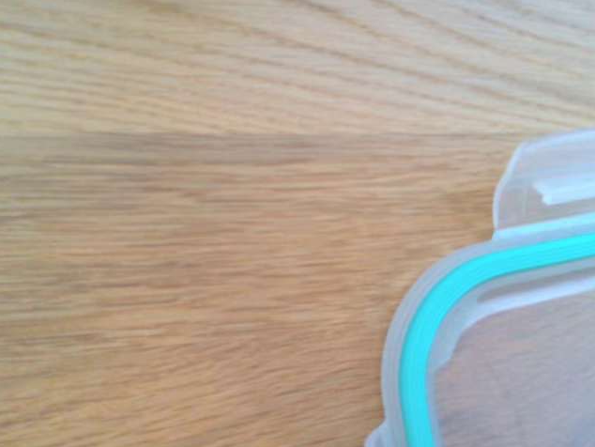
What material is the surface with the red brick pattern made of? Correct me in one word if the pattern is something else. Woodgrain
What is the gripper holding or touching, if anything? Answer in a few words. Nothing that can be seen
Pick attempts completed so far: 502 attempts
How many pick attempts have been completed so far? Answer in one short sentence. So far, 502 pick attempts have been completed.
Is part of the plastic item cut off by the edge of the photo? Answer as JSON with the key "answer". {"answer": "yes"}
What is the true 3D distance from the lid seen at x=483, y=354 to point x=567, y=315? 30 mm
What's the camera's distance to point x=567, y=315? 164 mm
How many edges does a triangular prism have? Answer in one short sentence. A triangular prism has nine edges.
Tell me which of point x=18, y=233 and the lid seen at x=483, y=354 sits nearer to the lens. Point x=18, y=233
